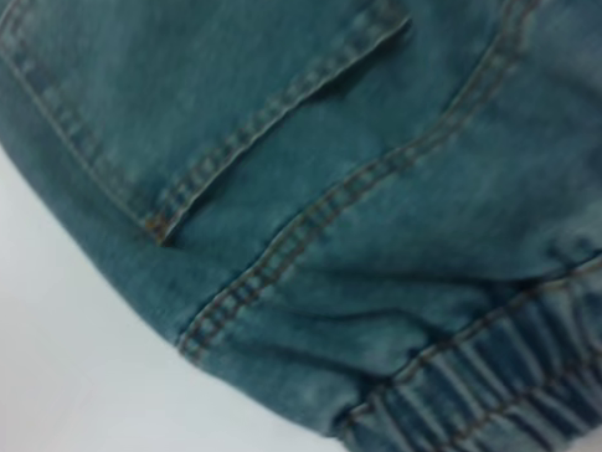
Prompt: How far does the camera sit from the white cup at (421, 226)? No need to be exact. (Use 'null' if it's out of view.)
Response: null

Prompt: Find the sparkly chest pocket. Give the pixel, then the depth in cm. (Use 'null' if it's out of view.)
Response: null

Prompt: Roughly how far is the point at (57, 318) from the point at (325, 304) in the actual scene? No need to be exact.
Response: 10 centimetres

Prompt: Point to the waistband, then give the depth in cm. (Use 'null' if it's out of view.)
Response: (513, 407), 22 centimetres

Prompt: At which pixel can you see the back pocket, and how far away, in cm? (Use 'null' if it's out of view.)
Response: (201, 71), 27 centimetres

